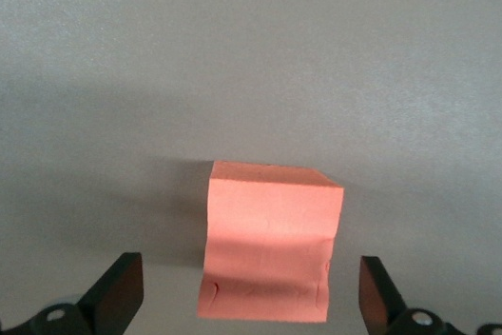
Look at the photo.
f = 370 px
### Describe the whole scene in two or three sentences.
A salmon-pink block with a creased, slightly worn surface sits on a plain grey surface. Two dark gripper fingers reach in from the bottom left and bottom right corners, on either side of the block. Soft shadows fall across the surface to the left of the block.

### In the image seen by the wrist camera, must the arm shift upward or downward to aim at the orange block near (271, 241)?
up

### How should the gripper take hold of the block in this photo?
Gently, by its left and right sides.

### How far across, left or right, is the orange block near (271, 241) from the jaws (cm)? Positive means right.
0.9

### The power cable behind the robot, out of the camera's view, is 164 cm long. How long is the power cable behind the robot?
164 cm

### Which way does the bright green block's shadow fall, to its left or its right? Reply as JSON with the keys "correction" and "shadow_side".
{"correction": "The block is salmon pink, not bright green.", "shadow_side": "left"}

